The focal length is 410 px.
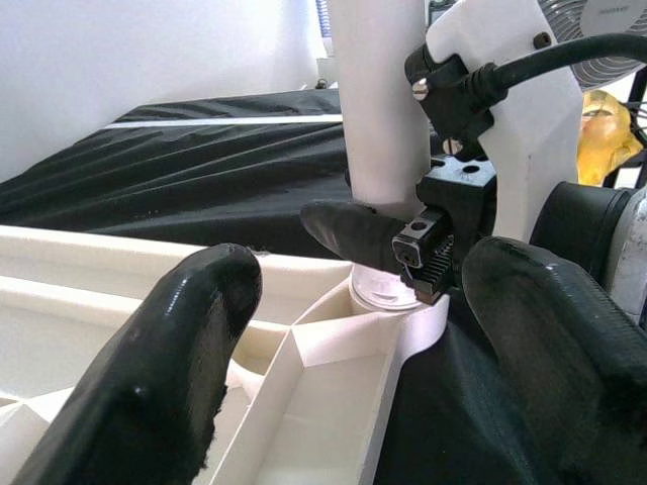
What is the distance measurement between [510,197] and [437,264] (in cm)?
3.9

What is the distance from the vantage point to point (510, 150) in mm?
117

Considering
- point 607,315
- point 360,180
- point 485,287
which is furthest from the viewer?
point 360,180

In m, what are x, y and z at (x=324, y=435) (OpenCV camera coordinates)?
(0.000, 0.095, 0.193)

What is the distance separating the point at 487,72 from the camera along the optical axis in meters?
0.10

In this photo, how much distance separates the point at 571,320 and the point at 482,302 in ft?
0.09

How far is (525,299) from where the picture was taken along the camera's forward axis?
0.07 metres

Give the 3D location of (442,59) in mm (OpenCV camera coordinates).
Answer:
(34, -52, 114)

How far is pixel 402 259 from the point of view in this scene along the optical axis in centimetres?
15.4

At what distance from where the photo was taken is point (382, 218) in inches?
6.90

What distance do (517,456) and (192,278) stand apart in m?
0.19

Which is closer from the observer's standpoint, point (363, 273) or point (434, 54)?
point (434, 54)

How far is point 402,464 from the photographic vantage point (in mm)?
190

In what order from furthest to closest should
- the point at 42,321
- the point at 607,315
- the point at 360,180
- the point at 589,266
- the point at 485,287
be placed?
the point at 42,321
the point at 360,180
the point at 589,266
the point at 485,287
the point at 607,315

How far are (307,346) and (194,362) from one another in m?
0.17

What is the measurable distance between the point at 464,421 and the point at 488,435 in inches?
0.50

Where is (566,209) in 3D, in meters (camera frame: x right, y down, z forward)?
(0.078, -0.010, 0.126)

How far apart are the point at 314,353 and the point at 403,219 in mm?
95

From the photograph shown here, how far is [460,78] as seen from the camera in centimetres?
11.2

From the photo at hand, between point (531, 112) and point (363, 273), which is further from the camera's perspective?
point (363, 273)

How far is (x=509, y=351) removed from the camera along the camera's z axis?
3.10 inches

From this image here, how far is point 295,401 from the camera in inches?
8.26

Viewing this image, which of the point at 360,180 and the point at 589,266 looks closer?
the point at 589,266
